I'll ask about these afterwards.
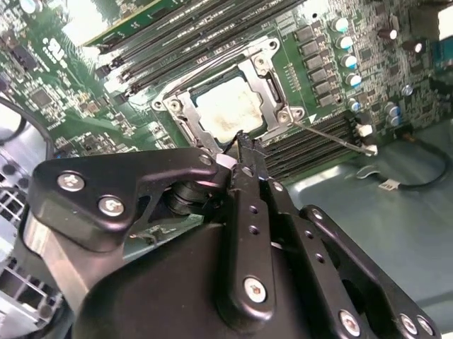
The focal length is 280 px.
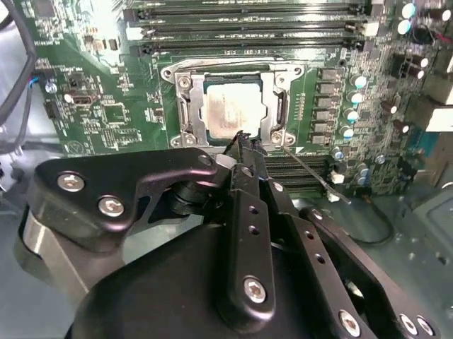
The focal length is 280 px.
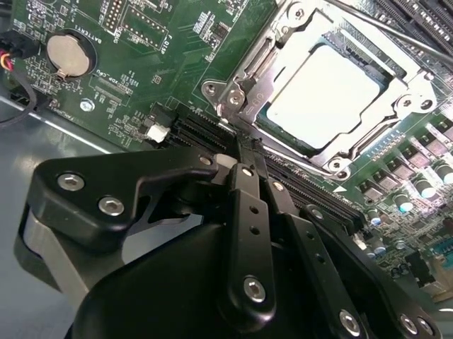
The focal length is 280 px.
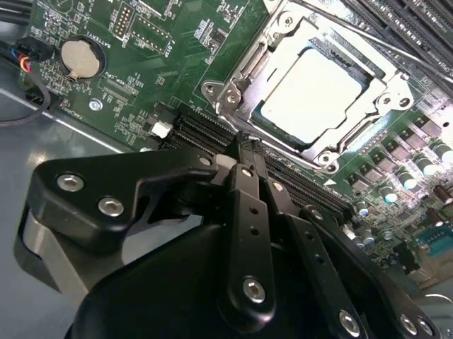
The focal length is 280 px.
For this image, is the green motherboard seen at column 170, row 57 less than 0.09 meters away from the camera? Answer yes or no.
No.
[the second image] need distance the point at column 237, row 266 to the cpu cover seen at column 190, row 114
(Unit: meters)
0.163 meters.
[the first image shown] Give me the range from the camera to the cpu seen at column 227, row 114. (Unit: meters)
0.211 meters.
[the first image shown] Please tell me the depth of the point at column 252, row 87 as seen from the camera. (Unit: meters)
0.202 meters.
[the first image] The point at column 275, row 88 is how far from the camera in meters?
0.206 meters.
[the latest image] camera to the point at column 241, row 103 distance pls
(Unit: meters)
0.154 meters.
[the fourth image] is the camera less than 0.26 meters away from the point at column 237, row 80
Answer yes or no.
Yes.
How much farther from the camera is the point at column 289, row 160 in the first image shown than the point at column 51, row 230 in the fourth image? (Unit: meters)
0.174 meters.
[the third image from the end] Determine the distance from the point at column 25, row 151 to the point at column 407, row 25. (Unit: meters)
0.317 meters.
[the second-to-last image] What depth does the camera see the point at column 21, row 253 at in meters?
0.077 meters.
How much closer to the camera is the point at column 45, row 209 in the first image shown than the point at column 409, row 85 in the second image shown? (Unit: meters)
0.143 meters.
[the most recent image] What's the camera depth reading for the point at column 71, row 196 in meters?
0.068 meters.
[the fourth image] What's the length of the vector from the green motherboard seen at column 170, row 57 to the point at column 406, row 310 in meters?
0.147 meters.
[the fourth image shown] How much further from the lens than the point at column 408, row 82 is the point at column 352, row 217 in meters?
0.045 meters.
